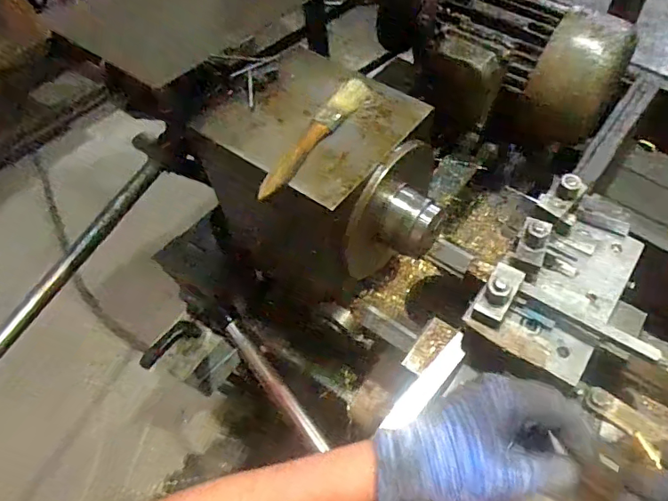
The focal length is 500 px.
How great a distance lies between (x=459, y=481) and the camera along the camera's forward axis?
276mm

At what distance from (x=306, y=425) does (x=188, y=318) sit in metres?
0.36

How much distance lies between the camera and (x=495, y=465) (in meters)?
0.28

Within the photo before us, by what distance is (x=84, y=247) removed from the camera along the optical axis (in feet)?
1.74

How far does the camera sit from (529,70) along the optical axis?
0.61 meters

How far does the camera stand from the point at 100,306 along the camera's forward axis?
4.858 feet

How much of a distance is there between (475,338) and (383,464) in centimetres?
20.3

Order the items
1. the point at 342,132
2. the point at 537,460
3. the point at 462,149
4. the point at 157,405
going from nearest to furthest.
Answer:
the point at 537,460, the point at 342,132, the point at 462,149, the point at 157,405

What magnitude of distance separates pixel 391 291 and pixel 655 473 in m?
0.35

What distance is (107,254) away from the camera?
136.5 centimetres

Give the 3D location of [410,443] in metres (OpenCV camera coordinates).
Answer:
(0.047, 0.114, 0.296)

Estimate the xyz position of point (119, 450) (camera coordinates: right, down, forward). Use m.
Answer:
(-0.527, 0.500, 1.344)

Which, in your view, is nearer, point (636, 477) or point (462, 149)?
point (636, 477)

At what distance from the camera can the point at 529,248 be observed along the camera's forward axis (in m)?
0.43

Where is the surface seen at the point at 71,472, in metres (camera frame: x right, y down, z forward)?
(-0.632, 0.541, 1.330)

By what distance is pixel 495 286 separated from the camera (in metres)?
0.40

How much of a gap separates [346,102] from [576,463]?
34.7cm

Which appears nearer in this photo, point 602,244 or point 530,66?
point 602,244

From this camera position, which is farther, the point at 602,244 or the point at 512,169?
the point at 512,169

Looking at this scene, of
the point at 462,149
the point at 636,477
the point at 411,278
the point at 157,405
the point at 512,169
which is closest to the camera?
the point at 636,477

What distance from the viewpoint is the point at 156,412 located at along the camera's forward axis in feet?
4.66

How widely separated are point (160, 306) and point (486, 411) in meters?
1.52

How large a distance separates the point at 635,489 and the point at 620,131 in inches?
21.82
